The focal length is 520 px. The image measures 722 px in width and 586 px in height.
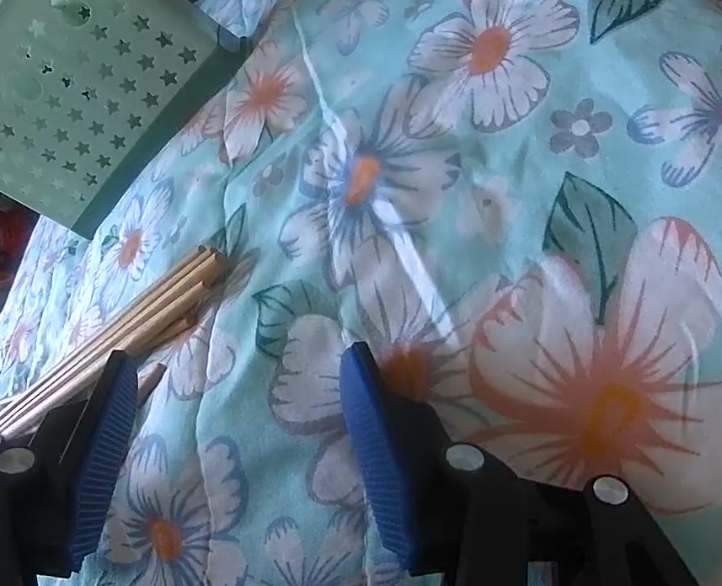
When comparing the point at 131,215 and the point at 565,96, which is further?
the point at 131,215

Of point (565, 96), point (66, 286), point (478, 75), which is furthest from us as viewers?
point (66, 286)

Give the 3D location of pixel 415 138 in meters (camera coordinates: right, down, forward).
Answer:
(0.018, -0.045, 0.150)

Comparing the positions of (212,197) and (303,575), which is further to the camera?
(212,197)

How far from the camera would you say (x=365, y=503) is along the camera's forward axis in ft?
0.367

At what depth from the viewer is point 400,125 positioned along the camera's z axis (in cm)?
15.6

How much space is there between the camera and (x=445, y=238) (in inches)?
5.13

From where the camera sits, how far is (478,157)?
0.134m

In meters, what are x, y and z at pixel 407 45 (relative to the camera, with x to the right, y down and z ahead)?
(0.020, -0.088, 0.173)

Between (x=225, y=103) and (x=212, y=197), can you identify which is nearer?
(x=212, y=197)

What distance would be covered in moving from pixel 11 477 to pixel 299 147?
0.151 m

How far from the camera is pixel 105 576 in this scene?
14.2 centimetres

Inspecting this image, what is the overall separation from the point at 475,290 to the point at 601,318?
0.105 ft

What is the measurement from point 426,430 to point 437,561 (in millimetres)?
27

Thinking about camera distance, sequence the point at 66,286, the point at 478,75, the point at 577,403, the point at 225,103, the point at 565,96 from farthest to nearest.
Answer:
the point at 66,286 → the point at 225,103 → the point at 478,75 → the point at 565,96 → the point at 577,403

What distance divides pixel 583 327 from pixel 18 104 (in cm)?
30.8

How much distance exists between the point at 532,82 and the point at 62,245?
380 mm

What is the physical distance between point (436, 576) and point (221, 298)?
11.7 centimetres

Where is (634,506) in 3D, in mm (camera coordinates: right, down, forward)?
(48, 36, 73)

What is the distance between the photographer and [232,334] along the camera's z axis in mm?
158

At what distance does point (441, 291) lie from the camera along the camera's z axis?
4.94 inches

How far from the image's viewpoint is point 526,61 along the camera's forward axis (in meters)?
0.135

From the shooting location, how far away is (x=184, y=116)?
0.267 meters
